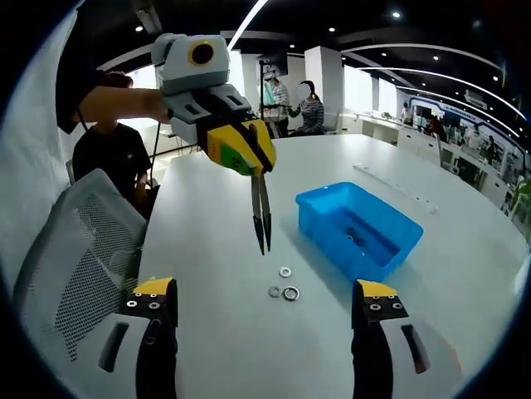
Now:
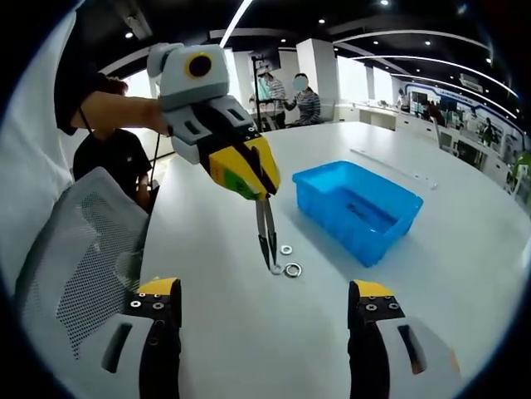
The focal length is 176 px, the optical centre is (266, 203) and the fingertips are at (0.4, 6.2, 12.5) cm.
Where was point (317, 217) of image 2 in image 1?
[317, 240]
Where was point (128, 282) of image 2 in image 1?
[124, 286]
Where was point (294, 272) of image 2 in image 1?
[292, 295]
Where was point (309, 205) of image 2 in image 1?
[310, 228]
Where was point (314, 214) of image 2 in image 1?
[314, 237]
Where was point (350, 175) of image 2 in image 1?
[352, 197]
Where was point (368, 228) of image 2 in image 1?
[368, 254]
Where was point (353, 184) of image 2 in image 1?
[355, 206]
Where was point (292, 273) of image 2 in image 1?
[290, 297]
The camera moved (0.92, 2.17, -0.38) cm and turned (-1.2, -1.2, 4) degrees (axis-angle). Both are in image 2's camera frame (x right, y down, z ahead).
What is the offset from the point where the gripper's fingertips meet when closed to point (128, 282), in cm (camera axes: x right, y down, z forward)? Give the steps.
Same point in image 1: (124, 286)
Lens distortion: too large to triangulate
Depth ≈ 17.9 cm
Right of the camera ≈ -20.5 cm
Down from the camera ≈ 11.6 cm
From the fingertips = (right, down, depth) - fingertips = (-20.5, 11.6, 17.9) - (0.4, 6.2, 12.5) = (-20.9, 5.4, 5.4) cm
Between the fingers? no
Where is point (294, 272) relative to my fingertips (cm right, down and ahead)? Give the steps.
Same point in image 1: (292, 295)
Lens distortion: too large to triangulate
Depth ≈ 17.9 cm
Right of the camera ≈ 3.0 cm
Down from the camera ≈ 7.4 cm
From the fingertips = (right, down, depth) - fingertips = (3.0, 7.4, 17.9) - (0.4, 6.2, 12.5) = (2.6, 1.2, 5.4) cm
Between the fingers? no
